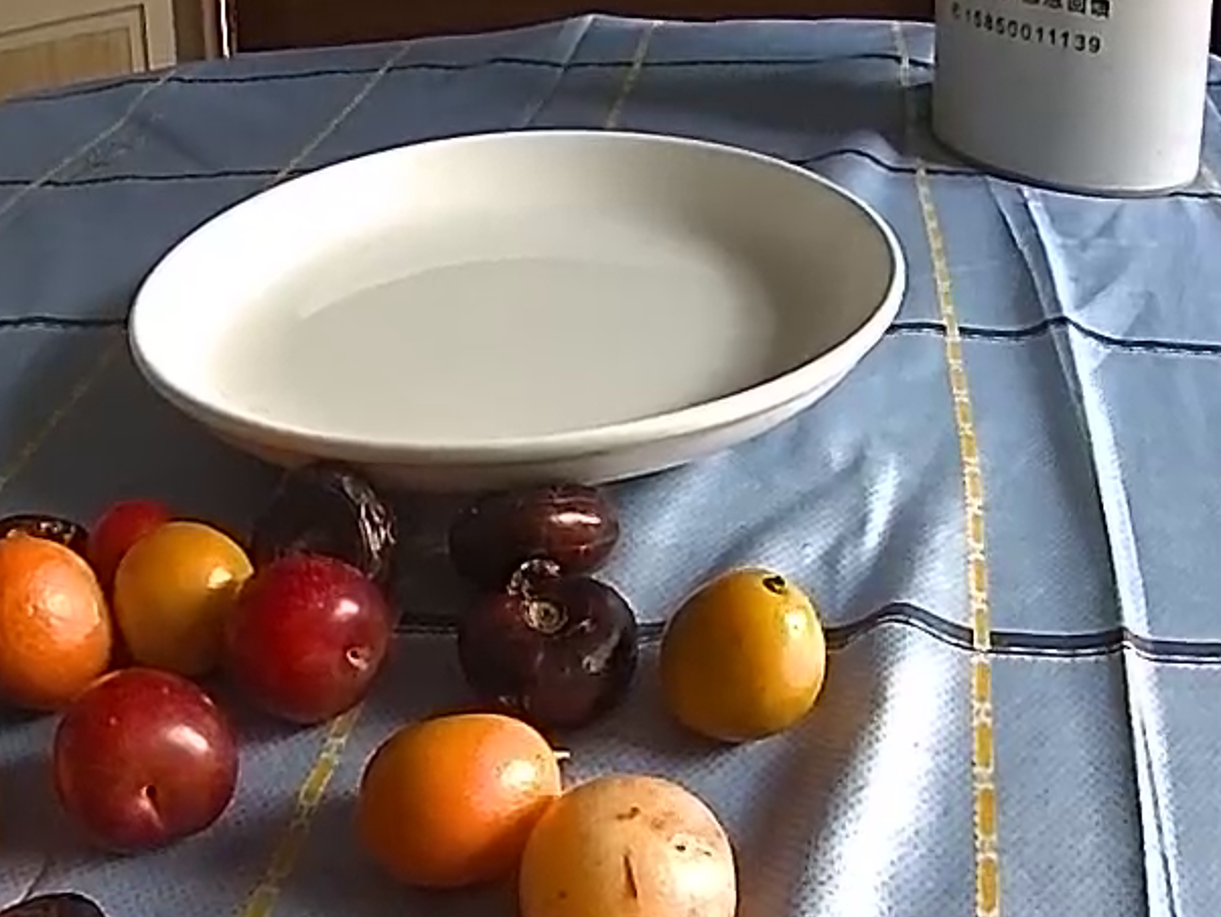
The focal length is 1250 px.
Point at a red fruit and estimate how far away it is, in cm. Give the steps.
Location: (147, 741)
Edge pixels: (56, 785), (229, 727)
Apparent span = √((229 - 56)² + (785 - 727)²) = 182 px
Real span ≈ 4.1 cm
Depth = focal length · real span / apparent span = 1250 · 4.1 / 182 = 28.2 cm
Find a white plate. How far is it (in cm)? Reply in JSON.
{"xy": [485, 311], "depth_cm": 43.9}
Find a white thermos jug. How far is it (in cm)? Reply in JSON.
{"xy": [1071, 17], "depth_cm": 44.9}
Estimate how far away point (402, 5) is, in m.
1.281
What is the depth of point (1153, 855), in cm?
23.4
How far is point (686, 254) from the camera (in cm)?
45.7
